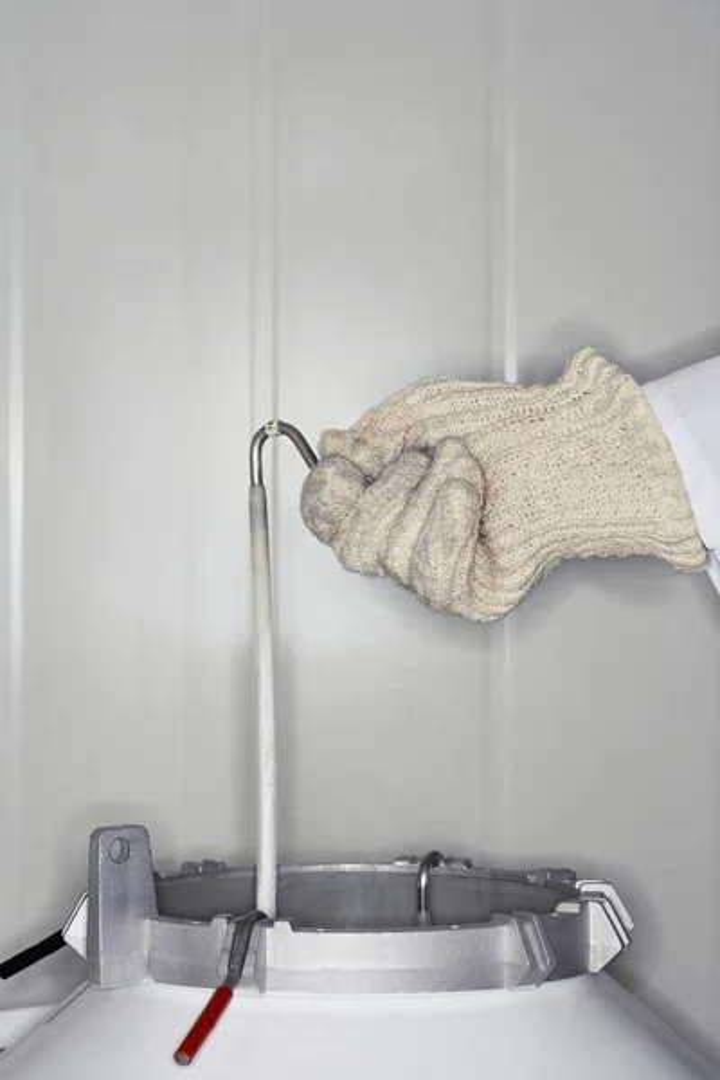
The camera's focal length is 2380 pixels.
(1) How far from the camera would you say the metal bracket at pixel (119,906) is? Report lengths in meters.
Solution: 1.216
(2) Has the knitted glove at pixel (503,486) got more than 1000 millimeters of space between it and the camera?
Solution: Yes
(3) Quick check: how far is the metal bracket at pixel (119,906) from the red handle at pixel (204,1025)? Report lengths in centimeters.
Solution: 11.2
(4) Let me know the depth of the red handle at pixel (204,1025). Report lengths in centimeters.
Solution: 112.5
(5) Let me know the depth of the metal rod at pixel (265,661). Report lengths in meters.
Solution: 1.244
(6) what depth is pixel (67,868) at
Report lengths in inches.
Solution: 63.7
